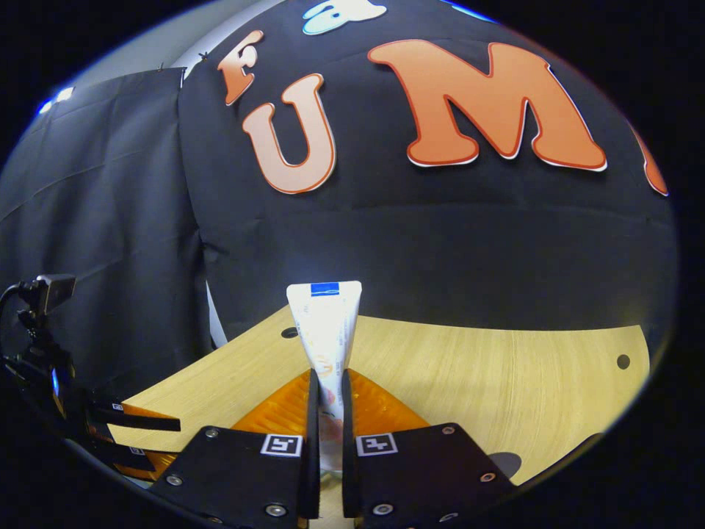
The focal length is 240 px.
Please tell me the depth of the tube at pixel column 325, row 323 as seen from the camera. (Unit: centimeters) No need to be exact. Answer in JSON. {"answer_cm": 13}
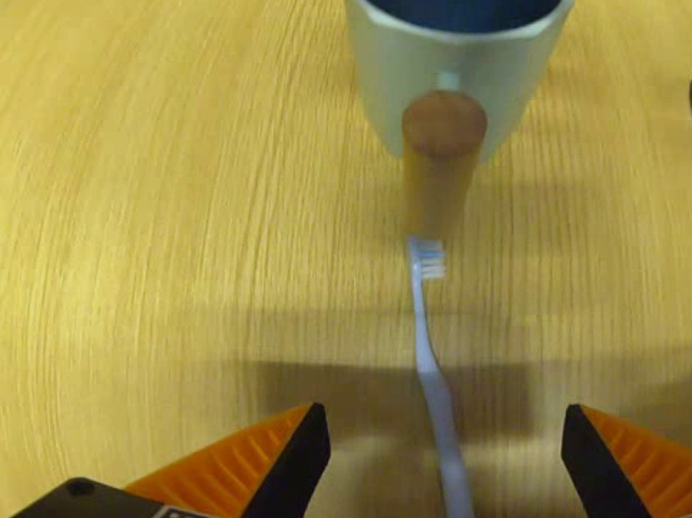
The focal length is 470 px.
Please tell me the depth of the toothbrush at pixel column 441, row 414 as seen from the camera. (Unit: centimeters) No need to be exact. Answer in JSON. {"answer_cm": 17}
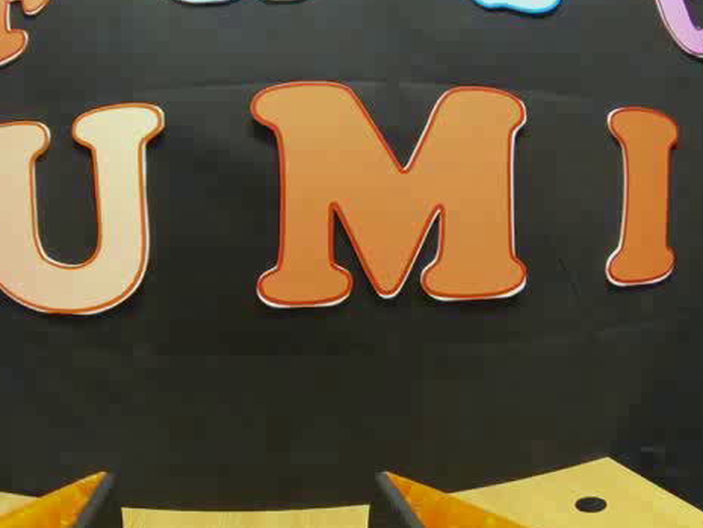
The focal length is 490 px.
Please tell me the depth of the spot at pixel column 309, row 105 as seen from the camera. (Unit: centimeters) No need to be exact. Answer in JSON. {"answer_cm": 67}
